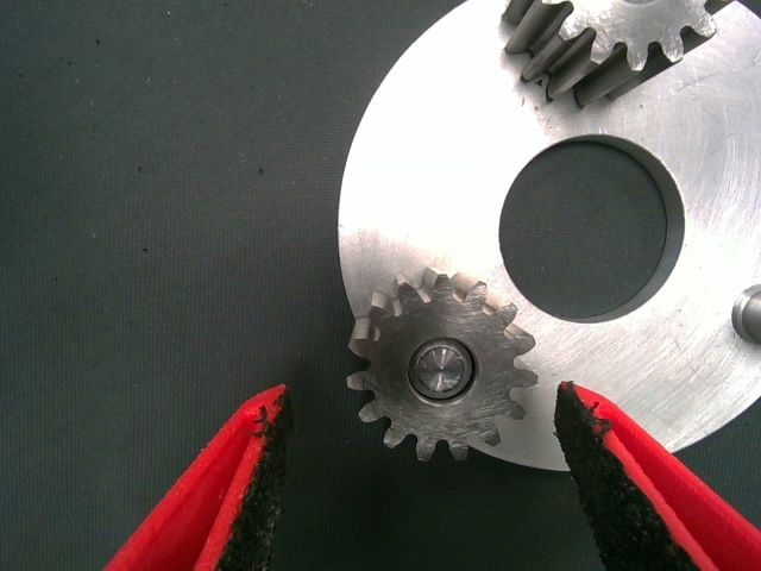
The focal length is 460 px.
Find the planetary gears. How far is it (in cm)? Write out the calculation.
Location: (439, 380)
Edge pixels: (353, 332), (509, 394)
Size in pixels = sqrt((509 - 353)^2 + (394 - 332)^2) = 168 px
Actual size: about 3.6 cm
Depth = focal length * actual size / size in pixels = 460 * 3.6 / 168 = 9.9 cm
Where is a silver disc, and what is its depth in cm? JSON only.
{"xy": [417, 215], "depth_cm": 12.1}
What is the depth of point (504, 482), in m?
0.14
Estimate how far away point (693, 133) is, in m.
0.12
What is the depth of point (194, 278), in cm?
12.8
